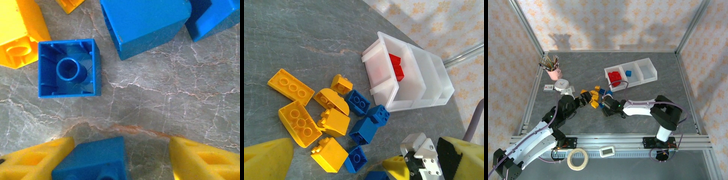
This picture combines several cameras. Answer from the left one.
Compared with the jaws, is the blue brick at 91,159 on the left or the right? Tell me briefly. Aligning the TCP with the blue brick at 91,159 requires a shift to the left.
